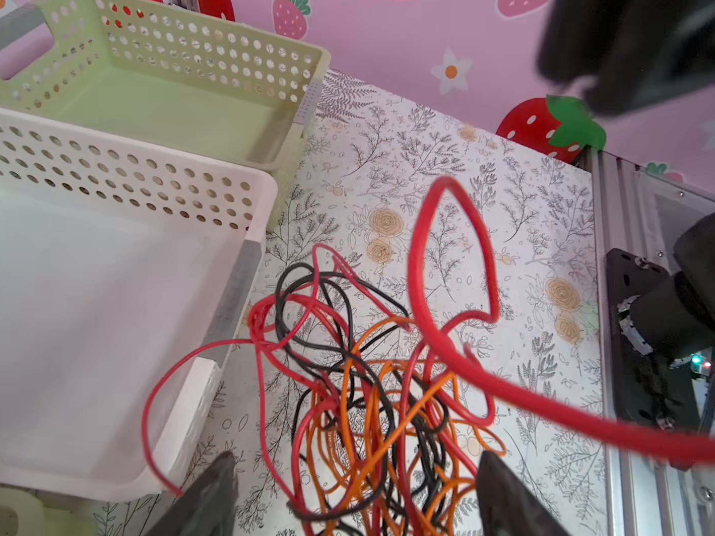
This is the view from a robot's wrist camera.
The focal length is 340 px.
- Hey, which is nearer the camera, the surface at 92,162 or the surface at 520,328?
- the surface at 92,162
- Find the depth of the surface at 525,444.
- 26.9 centimeters
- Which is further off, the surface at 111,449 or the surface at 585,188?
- the surface at 585,188
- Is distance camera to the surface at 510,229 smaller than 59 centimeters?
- yes
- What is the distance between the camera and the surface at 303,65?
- 40.4 centimeters
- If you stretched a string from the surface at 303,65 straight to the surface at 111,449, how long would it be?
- 39.4 centimeters
